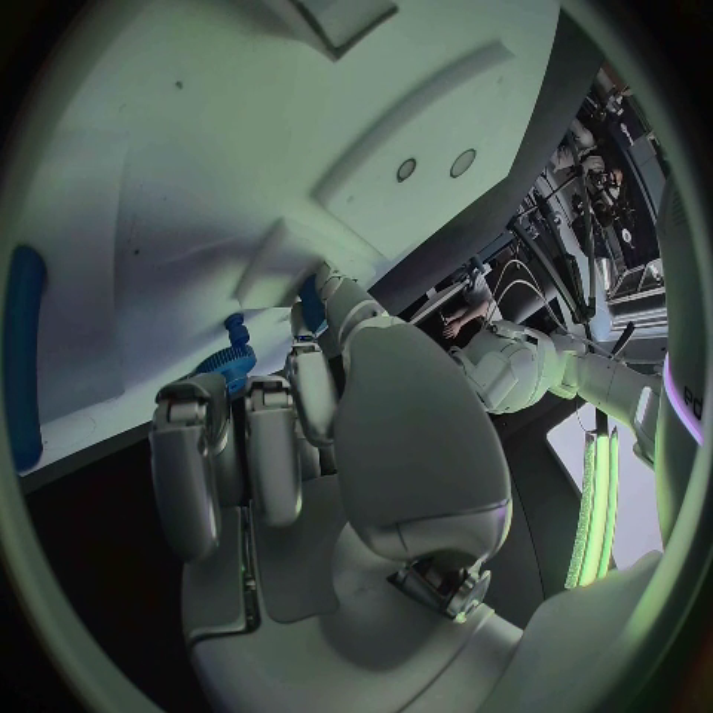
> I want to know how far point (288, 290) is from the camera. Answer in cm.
12.3 cm
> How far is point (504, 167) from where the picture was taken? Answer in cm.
12.1 cm
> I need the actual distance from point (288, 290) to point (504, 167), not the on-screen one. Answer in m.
0.211 m
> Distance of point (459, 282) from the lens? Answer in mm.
1368 mm
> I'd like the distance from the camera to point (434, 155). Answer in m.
0.079 m
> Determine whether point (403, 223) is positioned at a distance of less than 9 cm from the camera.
no
